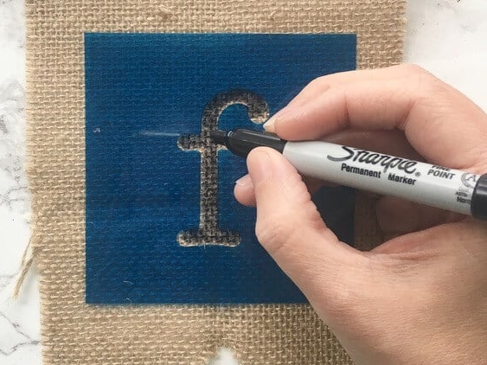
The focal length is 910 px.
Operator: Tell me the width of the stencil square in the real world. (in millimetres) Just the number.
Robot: 97
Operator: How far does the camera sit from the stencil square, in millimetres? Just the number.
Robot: 321
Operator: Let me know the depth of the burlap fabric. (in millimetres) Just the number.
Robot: 322
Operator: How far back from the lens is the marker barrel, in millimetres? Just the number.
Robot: 273
